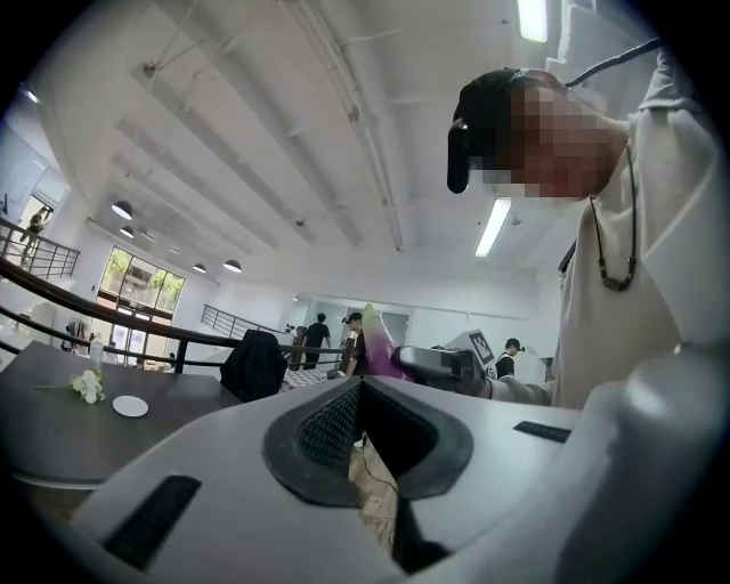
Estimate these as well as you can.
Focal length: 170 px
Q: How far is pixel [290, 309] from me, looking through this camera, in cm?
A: 516.2 centimeters.
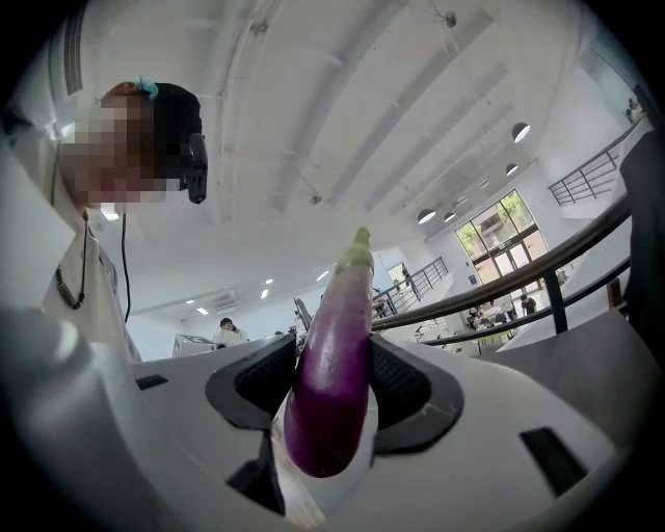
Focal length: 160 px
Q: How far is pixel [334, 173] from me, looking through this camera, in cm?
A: 322.5 centimeters.
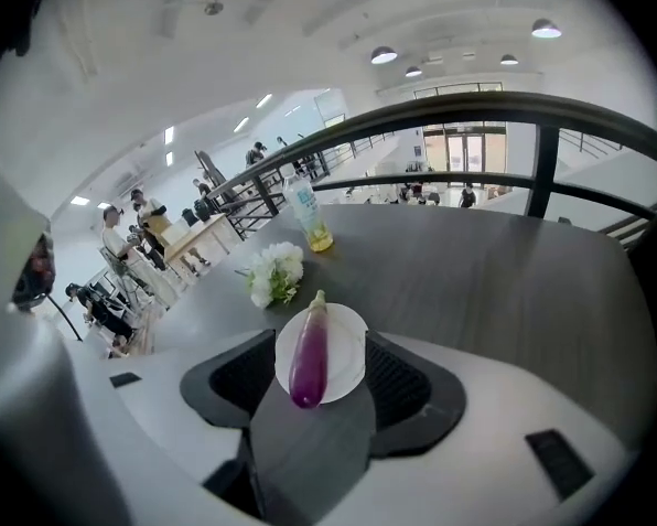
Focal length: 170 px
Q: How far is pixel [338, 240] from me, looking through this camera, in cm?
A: 43.3 centimeters.
